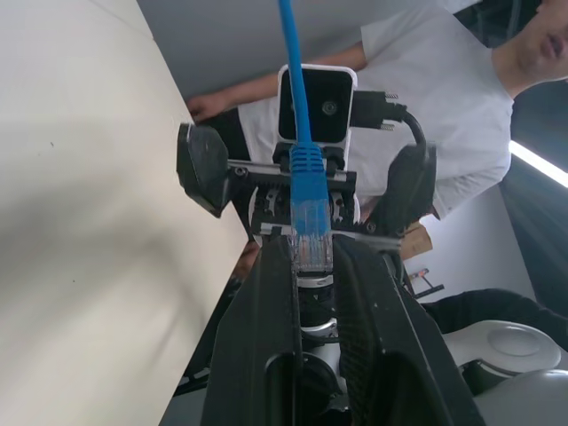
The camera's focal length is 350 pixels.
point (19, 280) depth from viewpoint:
193 mm
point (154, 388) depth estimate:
267 mm
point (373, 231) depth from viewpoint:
168 mm
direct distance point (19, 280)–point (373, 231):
194 mm
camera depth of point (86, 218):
265 mm
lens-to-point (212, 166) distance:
170 mm
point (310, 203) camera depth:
109 mm
